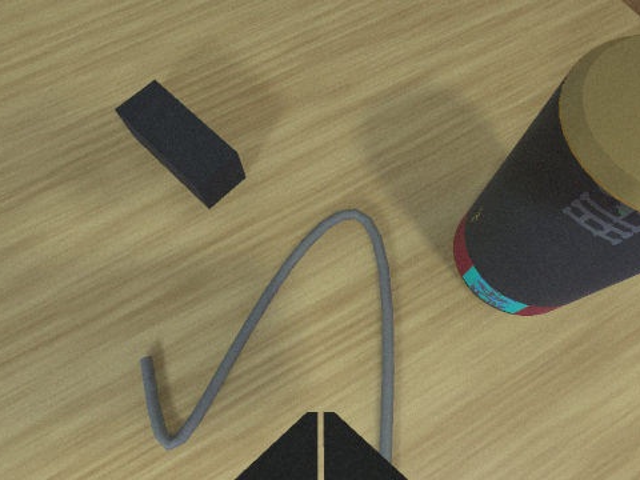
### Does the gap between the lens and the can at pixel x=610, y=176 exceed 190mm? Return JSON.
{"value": false}

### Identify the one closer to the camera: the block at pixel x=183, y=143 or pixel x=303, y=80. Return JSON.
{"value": "block at pixel x=183, y=143"}

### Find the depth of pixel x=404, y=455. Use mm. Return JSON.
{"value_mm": 200}

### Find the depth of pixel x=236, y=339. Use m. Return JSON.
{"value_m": 0.215}

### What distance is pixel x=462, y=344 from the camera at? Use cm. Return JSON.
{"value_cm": 21.8}

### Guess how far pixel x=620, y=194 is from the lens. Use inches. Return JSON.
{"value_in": 4.6}

